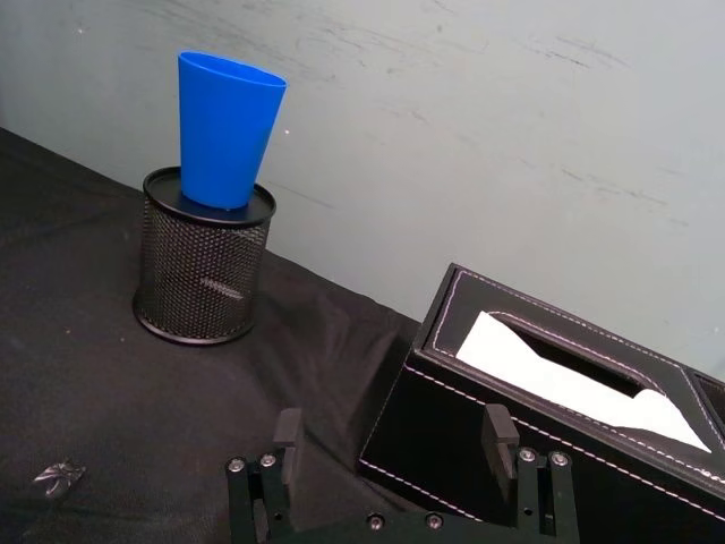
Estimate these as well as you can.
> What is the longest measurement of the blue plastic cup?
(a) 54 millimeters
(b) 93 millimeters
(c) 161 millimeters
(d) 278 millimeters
(b) 93 millimeters
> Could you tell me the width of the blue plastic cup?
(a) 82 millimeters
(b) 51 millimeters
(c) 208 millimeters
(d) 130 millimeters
(b) 51 millimeters
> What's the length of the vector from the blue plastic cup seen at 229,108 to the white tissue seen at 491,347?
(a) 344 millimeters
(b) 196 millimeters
(b) 196 millimeters
